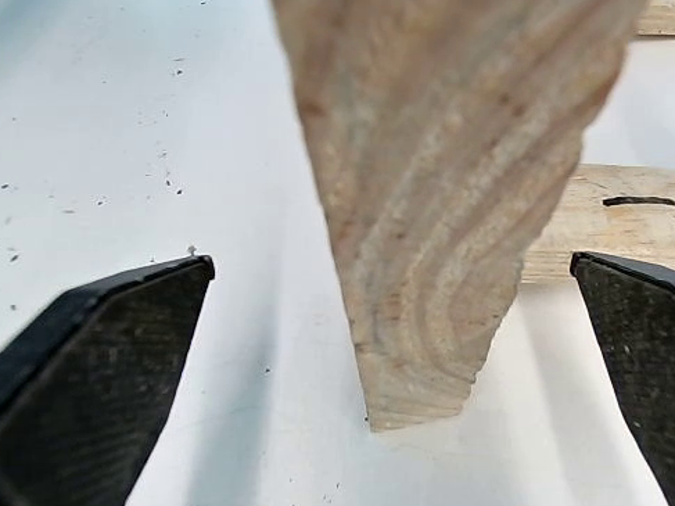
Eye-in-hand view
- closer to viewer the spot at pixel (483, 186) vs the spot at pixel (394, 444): The spot at pixel (483, 186).
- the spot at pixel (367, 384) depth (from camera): 8.7 cm.
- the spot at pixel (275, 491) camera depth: 10.5 cm.
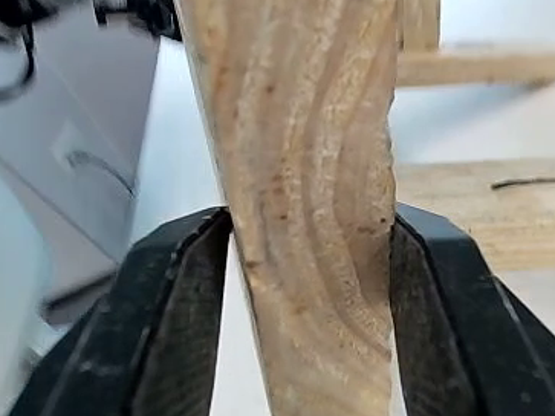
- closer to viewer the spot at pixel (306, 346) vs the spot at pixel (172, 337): The spot at pixel (172, 337).
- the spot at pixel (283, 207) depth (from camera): 8.7 cm.
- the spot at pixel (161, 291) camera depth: 6.5 cm.
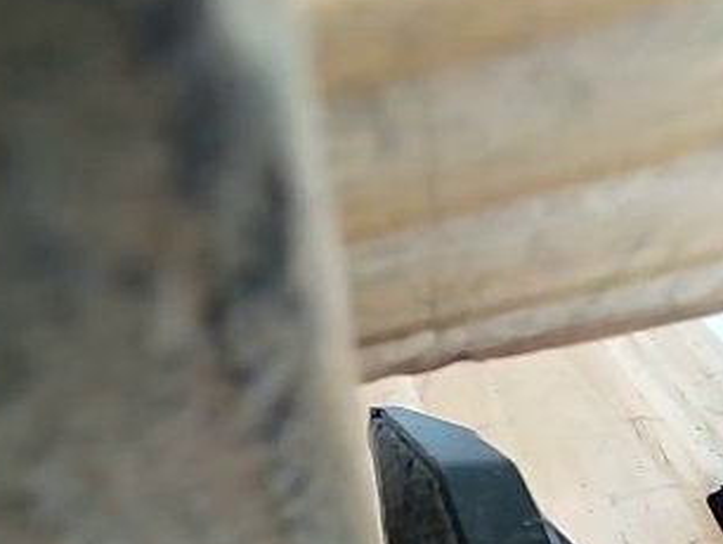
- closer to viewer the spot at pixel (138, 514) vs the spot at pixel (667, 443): The spot at pixel (138, 514).
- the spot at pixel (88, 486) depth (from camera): 4.3 cm.
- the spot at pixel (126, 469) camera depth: 4.4 cm.
